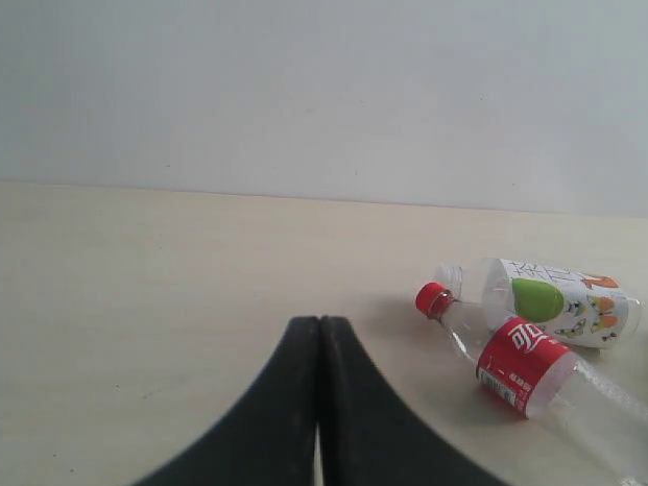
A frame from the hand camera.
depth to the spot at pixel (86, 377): 14 inches.
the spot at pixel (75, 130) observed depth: 24 inches.
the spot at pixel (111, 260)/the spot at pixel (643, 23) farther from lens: The spot at pixel (643, 23).
